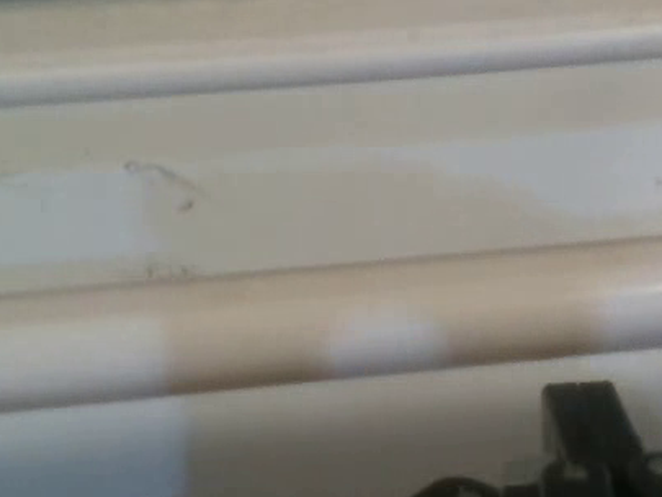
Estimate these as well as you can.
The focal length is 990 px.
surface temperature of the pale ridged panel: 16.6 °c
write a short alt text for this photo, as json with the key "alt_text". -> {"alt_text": "blurry close-up of a pale ridged surface with patches of light and shadow, and a dark object in the bottom right corner"}
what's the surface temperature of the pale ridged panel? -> the pale ridged panel's surface temperature is 16.6 °c.
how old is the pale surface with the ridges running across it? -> i can't tell its age from a photo.
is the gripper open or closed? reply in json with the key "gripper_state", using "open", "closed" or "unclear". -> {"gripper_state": "unclear"}
Please compare the spot at [571, 479] and the point at [407, 317] and say which is nearer to the camera. Tell me briefly. -> The spot at [571, 479], by the look of it.
